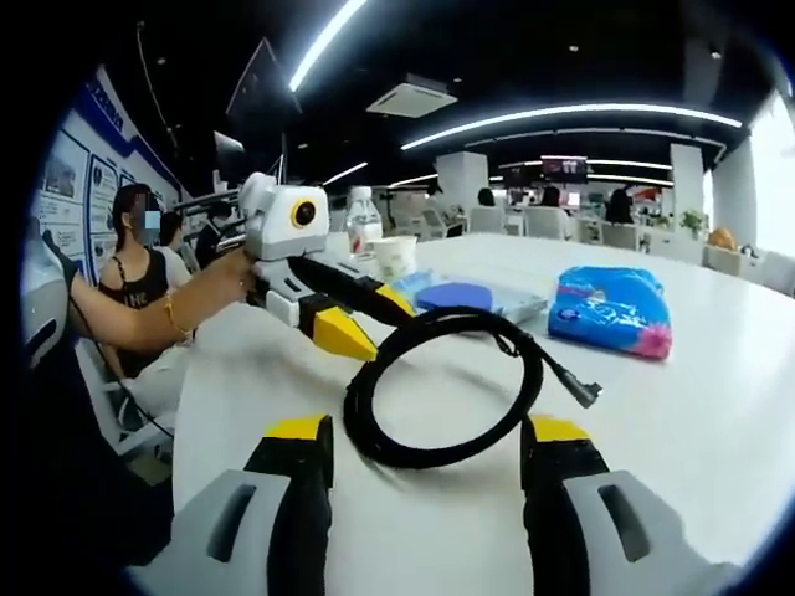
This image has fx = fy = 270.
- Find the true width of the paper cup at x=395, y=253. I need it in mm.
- Something like 61mm.
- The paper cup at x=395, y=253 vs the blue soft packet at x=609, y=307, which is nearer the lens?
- Should be the blue soft packet.
